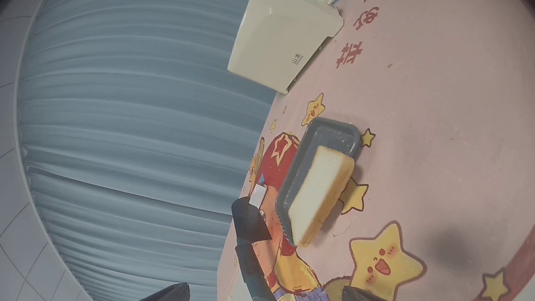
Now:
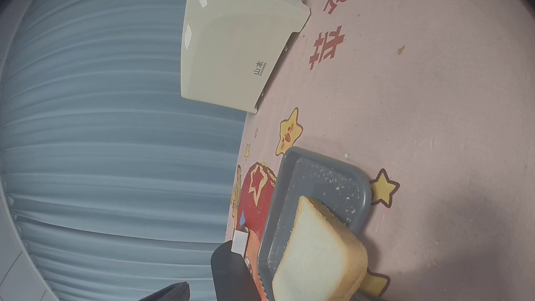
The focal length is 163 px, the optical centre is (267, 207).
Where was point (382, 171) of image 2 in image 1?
[368, 129]
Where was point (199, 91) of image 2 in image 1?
[244, 68]
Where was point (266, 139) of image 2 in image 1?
[294, 114]
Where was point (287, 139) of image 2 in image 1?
[312, 114]
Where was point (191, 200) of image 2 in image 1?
[206, 169]
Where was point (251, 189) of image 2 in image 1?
[274, 153]
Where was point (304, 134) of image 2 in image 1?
[325, 111]
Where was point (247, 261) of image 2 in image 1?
[262, 212]
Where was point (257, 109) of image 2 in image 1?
[287, 91]
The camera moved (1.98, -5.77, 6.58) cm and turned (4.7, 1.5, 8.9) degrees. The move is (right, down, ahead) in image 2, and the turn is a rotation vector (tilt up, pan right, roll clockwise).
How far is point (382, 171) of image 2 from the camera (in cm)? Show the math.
Match in image 1: (368, 129)
Lens distortion: too large to triangulate
Depth: about 7.5 cm
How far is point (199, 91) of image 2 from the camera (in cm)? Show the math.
Match in image 1: (244, 68)
Lens distortion: too large to triangulate
Depth: about 24.4 cm
